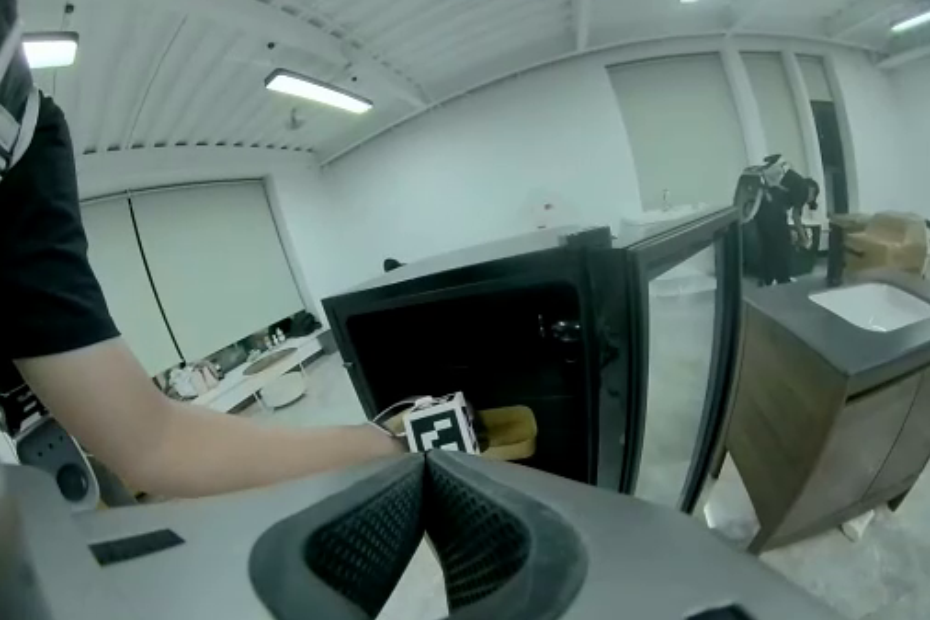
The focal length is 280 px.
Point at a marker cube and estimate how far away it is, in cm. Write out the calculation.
Location: (438, 427)
Edge pixels: (404, 434), (471, 422)
Apparent size = √((471 - 404)² + (434 - 422)²) = 68 px
Real size ≈ 7.2 cm
Distance from the camera = focal length × real size / apparent size = 280 × 7.2 / 68 = 29.6 cm
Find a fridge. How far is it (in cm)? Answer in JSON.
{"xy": [471, 354], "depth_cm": 43.4}
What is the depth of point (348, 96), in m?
2.24
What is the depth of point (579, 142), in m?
2.75
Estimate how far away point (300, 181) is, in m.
3.79
